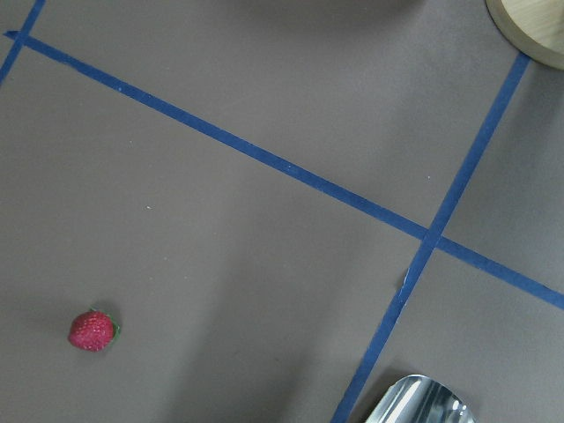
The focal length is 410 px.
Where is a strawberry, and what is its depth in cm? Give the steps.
Position in the image: (94, 330)
Opposite edges: (78, 316), (105, 346)
Size in the image = √((105 − 78)² + (346 − 316)²) = 40 px
Real size ≈ 3.1 cm
Distance = focal length × real size / size in the image = 410 × 3.1 / 40 = 31.8 cm
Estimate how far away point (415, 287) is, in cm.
30.7
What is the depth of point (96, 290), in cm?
33.9
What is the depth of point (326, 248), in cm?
31.7
